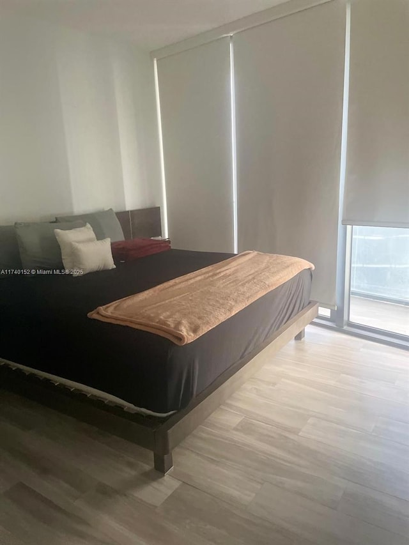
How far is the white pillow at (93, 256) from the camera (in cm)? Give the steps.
Edges: (71, 259), (112, 254)
True size ≈ 28.3 cm
Apparent size = √((112 − 71)² + (259 − 254)²) = 41 px
Focal length ≈ 400 px
Depth = focal length × true size ÷ apparent size = 400 × 28.3 ÷ 41 = 276.1 cm
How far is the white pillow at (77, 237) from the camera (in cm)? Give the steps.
Edges: (59, 229), (70, 270)
True size ≈ 29.6 cm
Apparent size = √((70 − 59)² + (270 − 229)²) = 42 px
Depth = focal length × true size ÷ apparent size = 400 × 29.6 ÷ 42 = 281.9 cm
